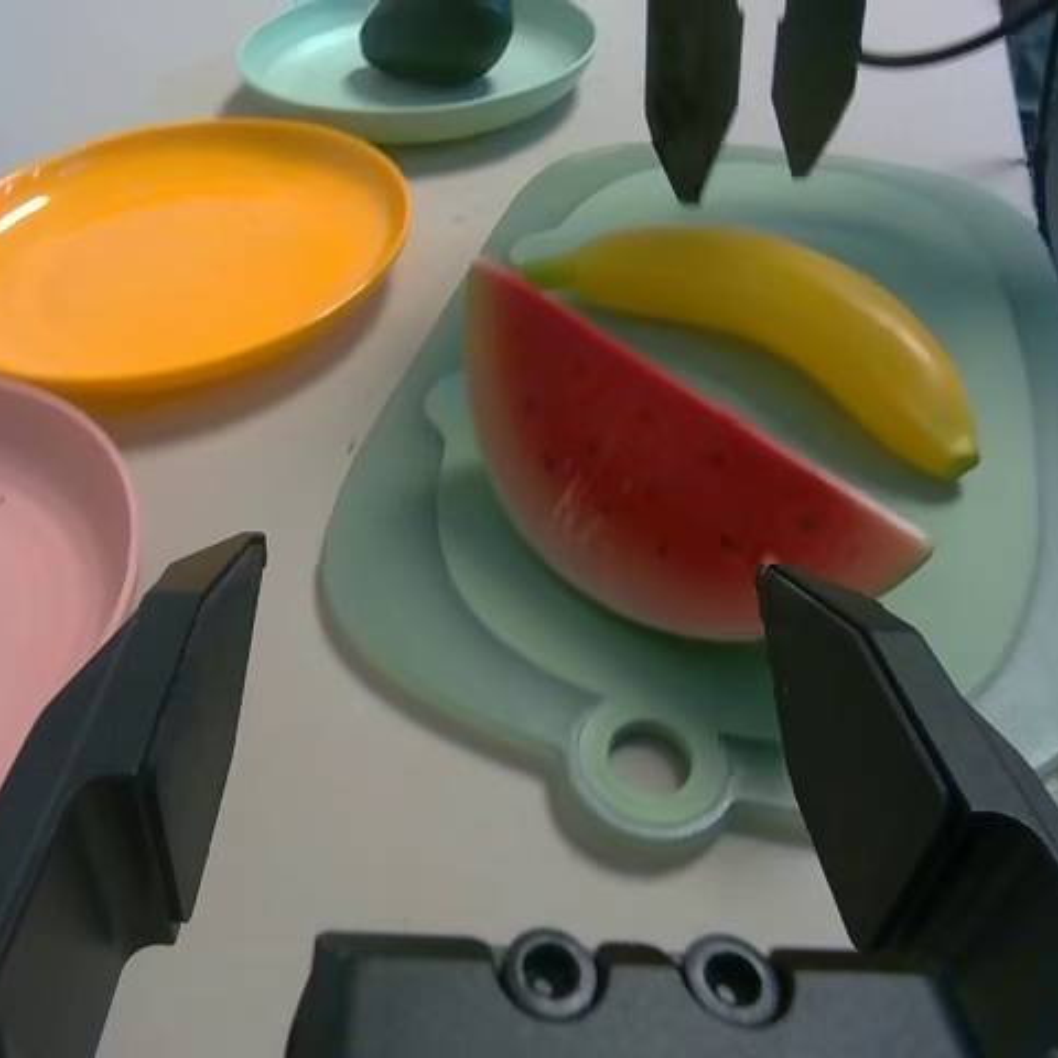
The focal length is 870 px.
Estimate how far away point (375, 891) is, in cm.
19.6
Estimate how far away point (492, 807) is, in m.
0.206
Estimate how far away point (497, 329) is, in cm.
23.3
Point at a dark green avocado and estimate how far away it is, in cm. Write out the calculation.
Position in the image: (435, 34)
Edges: (360, 44), (505, 44)
Span in pixels = 505 - 360 = 145 px
Physical span ≈ 8.2 cm
Distance from the camera = focal length * physical span / span in pixels = 870 * 8.2 / 145 = 49.2 cm
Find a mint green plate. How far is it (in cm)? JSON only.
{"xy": [505, 67], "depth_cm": 49.1}
